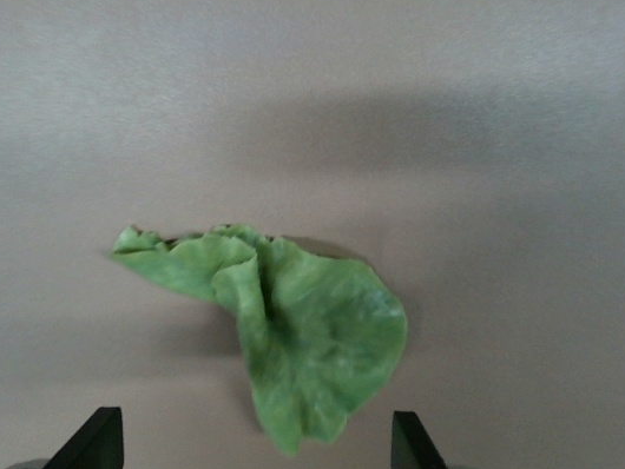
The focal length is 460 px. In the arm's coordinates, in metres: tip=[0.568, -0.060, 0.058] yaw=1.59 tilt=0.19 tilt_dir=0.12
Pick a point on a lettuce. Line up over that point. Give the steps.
Lettuce: at (321, 325)
Going straight down, the gripper lands at: (262, 359)
Gap right in the picture ≈ 0.028 m
Gap up in the picture ≈ 0.013 m
Picture right, in the arm's axes = (cos(yaw), sin(yaw)) = (cos(1.59), sin(1.59)) = (-0.019, 1.000)
Picture up, in the arm's axes = (-sin(yaw), cos(yaw)) = (-1.000, -0.019)
Move = gap right · picture right + gap up · picture up = 0.028 · (-0.019, 1.000) + 0.013 · (-1.000, -0.019) = (-0.014, 0.028) m
Target = tip + move = (0.568, -0.060) + (-0.014, 0.028) = (0.554, -0.032) m
Distance to move = √((-0.014)² + 0.028²) = 0.031 m
Lined up to begin with (within 0.02 m)? 0.031 ≥ 0.02, so no
